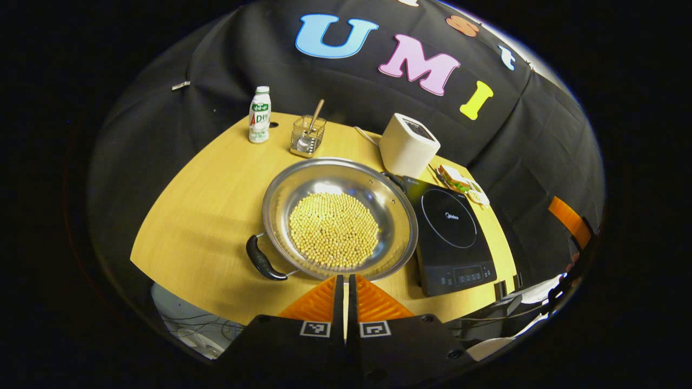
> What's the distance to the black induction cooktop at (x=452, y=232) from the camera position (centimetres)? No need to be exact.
Around 35 centimetres.
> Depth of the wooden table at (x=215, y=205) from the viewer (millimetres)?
Around 279 millimetres.
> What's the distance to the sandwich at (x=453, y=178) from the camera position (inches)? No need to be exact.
Around 22 inches.
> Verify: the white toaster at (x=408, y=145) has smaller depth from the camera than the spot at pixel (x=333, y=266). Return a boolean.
False
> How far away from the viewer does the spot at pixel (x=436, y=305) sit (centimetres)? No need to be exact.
Around 25 centimetres.
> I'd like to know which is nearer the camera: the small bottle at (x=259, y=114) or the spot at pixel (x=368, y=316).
The spot at pixel (x=368, y=316).
